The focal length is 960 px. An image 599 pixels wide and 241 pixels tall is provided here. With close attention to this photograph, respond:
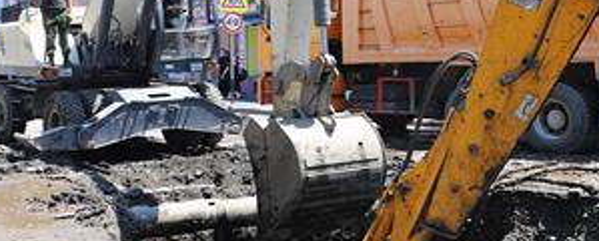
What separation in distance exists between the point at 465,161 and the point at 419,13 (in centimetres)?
804

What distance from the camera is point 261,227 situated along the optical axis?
6.76m

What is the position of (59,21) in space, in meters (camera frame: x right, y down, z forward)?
(-2.61, -1.08, 10.67)

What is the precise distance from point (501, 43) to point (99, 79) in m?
6.82

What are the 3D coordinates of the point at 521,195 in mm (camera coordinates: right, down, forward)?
(1761, 595, 7545)

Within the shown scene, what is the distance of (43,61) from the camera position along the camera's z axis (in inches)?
434

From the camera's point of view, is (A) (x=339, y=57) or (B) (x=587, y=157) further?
(A) (x=339, y=57)

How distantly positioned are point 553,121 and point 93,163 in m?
5.22

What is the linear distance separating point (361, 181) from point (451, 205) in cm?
179

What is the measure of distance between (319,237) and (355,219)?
104cm

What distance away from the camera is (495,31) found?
4.42m

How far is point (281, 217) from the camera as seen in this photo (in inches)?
252

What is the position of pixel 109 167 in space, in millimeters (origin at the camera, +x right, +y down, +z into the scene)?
(-1816, 450, 9366)

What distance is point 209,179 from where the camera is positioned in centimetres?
891

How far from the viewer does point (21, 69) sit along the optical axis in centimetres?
1148

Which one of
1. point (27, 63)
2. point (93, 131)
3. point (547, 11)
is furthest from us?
point (27, 63)

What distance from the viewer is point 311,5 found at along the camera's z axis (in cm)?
725

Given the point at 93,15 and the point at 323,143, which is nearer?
the point at 323,143

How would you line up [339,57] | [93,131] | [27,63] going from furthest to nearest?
[339,57]
[27,63]
[93,131]

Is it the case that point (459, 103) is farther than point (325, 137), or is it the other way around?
point (325, 137)

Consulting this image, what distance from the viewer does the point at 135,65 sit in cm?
1047

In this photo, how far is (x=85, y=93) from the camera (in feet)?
33.0

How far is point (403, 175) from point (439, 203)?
0.96ft
